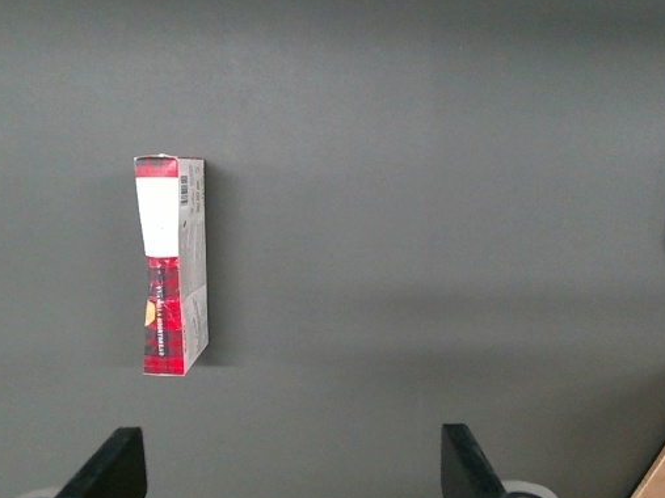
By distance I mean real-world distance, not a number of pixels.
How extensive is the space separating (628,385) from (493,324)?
6.82 inches

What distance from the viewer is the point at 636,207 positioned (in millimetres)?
538

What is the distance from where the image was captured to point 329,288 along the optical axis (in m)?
0.555

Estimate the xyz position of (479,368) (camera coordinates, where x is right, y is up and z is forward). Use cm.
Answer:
(16.6, -13.6, 57.1)

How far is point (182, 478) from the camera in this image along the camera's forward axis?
59.5 centimetres

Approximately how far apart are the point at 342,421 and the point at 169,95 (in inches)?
15.83

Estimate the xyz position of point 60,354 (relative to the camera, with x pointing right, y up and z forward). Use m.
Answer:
(-0.307, -0.119, 0.564)

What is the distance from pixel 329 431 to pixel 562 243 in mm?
333

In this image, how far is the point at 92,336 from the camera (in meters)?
0.561

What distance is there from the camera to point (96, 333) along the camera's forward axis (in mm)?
561

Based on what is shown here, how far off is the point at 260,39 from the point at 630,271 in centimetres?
45.8

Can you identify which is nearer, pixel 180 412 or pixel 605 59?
pixel 605 59

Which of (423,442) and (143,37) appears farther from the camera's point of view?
(423,442)

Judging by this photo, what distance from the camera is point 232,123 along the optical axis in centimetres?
52.2

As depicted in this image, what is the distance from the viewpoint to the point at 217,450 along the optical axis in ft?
1.928

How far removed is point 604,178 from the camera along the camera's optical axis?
0.533m

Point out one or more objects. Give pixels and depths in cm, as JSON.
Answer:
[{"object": "red-and-white carton", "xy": [172, 265], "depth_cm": 45.2}]

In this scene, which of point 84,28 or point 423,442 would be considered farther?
point 423,442
